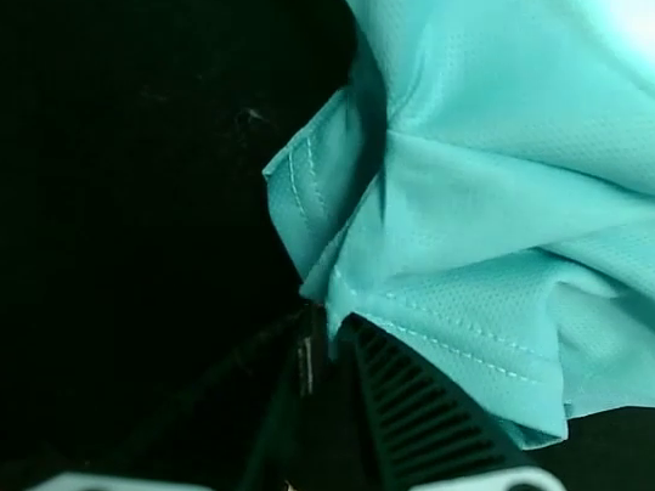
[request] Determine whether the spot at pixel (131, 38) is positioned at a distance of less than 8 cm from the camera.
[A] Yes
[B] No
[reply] B
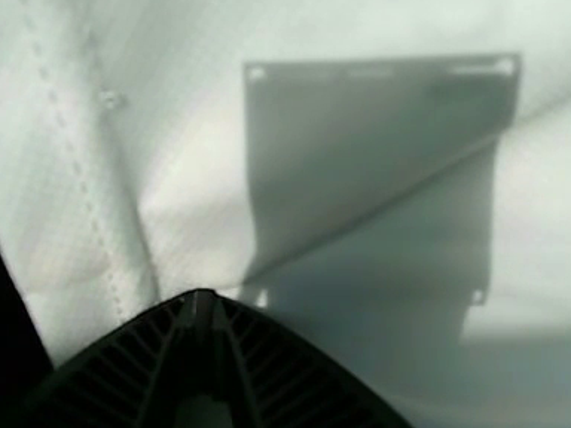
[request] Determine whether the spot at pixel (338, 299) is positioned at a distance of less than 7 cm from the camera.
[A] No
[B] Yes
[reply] A
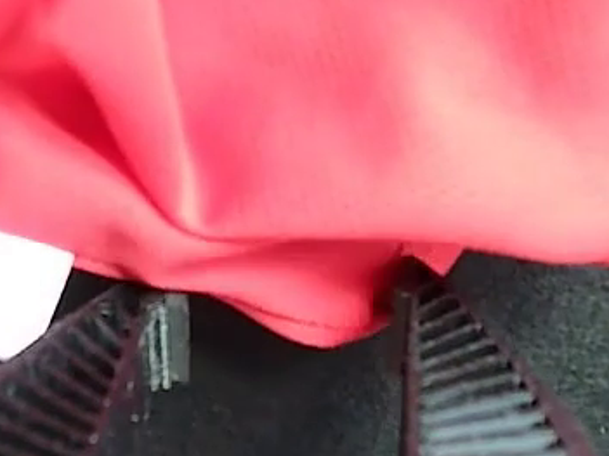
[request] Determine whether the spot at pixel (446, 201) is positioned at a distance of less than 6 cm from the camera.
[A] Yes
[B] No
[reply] B
